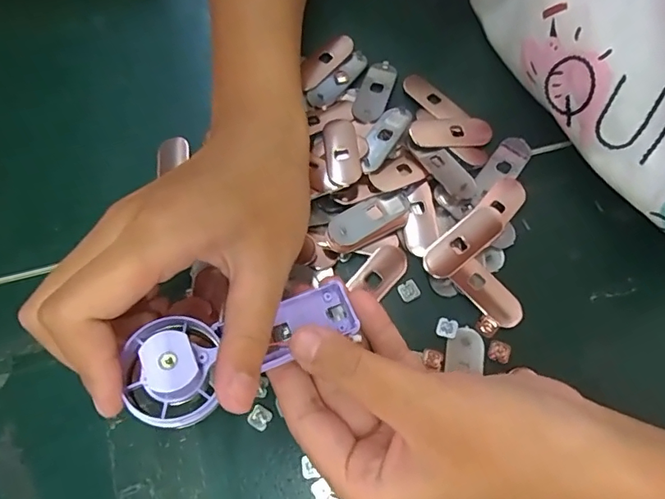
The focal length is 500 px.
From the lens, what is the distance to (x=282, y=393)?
200 mm

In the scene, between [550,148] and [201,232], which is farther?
[550,148]

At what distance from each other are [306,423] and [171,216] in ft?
0.308

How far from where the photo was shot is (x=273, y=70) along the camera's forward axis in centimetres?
23.3

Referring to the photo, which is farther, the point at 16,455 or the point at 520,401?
the point at 16,455

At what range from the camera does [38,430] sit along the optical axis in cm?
24.3

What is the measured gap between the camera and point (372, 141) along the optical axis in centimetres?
28.5

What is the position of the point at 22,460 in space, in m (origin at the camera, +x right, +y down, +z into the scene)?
(-0.148, 0.100, 0.238)

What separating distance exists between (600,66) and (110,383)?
252 millimetres

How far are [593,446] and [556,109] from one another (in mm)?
182

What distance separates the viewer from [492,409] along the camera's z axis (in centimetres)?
16.7

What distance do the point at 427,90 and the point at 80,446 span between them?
0.270 meters

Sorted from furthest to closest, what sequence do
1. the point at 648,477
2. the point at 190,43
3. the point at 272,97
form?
the point at 190,43 > the point at 272,97 > the point at 648,477

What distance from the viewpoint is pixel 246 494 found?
23.2cm

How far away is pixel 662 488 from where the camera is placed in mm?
164

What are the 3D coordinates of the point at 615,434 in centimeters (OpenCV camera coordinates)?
(9.8, 6.4, 17.3)

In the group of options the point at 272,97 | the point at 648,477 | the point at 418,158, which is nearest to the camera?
the point at 648,477

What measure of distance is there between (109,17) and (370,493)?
0.326 metres

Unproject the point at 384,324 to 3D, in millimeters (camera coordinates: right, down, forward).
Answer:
(23, 33, 219)

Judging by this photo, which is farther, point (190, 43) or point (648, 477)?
point (190, 43)

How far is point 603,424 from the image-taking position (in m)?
0.177

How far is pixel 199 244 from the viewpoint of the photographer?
0.177 m
